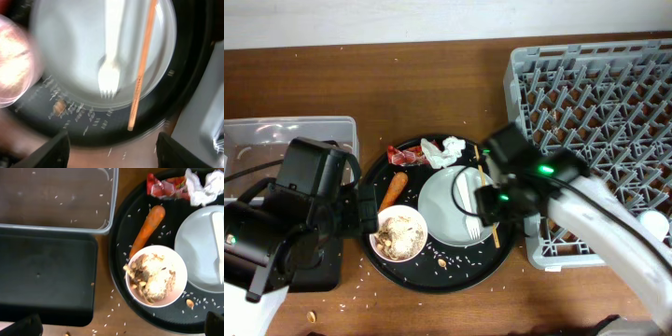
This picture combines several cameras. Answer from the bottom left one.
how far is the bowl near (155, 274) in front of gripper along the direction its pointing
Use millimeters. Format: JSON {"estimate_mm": 235}
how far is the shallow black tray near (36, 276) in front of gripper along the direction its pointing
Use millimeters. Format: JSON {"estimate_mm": 252}
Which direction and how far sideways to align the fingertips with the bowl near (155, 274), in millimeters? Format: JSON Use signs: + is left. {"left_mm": -65}
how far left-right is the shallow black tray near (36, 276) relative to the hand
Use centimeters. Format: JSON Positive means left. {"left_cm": 19.8}
